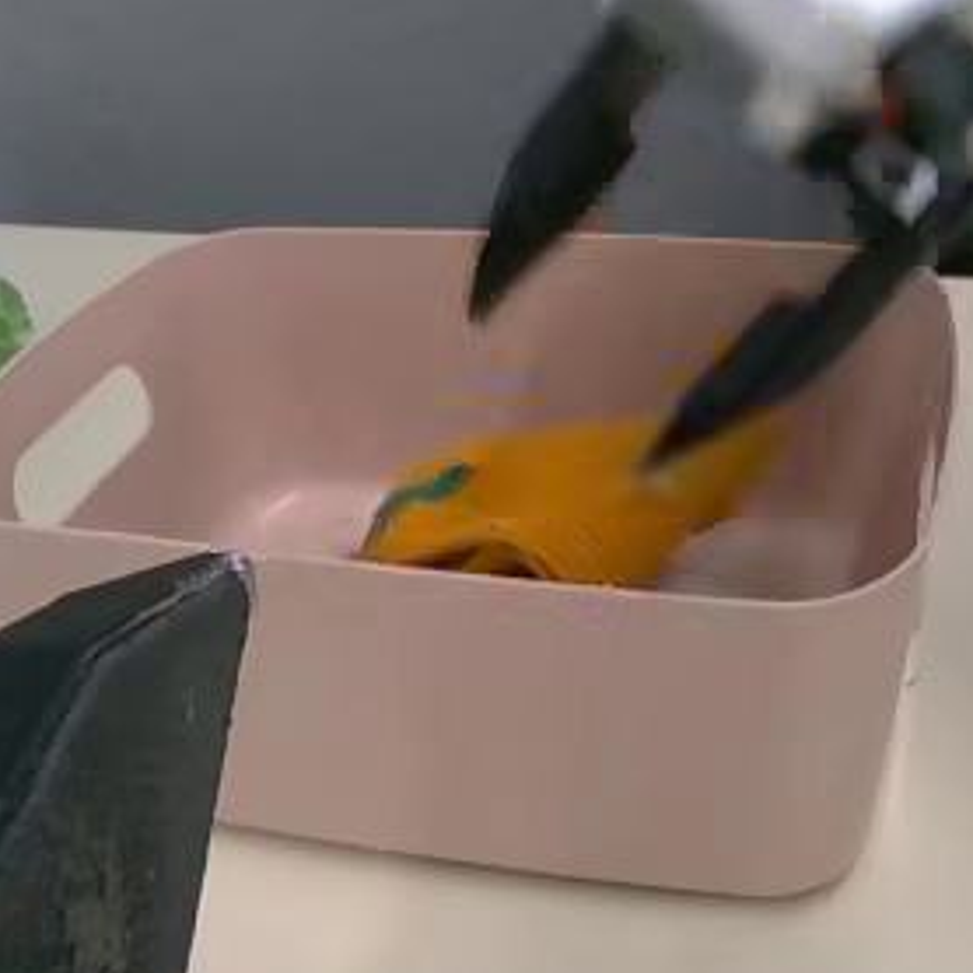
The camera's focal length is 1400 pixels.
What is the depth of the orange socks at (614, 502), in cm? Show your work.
Actual size ≈ 10.1 cm
Edges: (378, 510), (745, 499)
Size in the image = √((745 - 378)² + (510 - 499)²) = 367 px
Distance from the camera = focal length × actual size / size in the image = 1400 × 10.1 / 367 = 38.5 cm
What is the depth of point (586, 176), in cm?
27.8
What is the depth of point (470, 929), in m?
0.314
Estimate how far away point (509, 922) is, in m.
0.315
